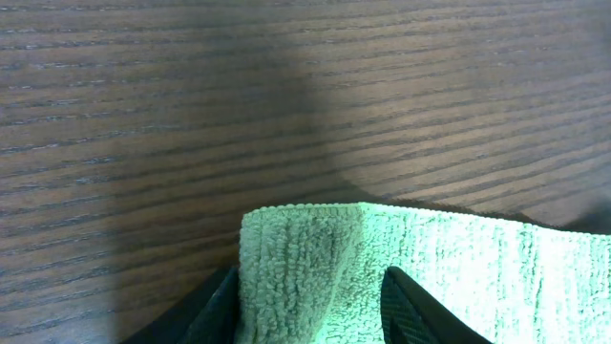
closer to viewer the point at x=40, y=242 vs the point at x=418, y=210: the point at x=40, y=242
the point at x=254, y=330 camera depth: 0.101 metres
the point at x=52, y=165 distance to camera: 0.093 metres
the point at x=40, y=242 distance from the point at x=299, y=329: 0.084 metres
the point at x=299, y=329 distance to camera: 0.105 metres
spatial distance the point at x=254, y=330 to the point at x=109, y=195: 0.063 metres
